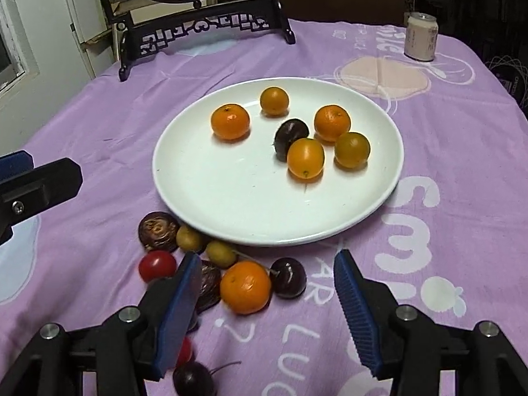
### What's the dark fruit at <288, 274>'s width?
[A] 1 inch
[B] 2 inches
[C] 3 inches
[A]

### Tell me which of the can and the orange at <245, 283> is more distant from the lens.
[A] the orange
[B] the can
[B]

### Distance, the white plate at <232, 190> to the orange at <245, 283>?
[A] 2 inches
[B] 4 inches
[B]

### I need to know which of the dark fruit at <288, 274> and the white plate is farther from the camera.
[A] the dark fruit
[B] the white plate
[B]

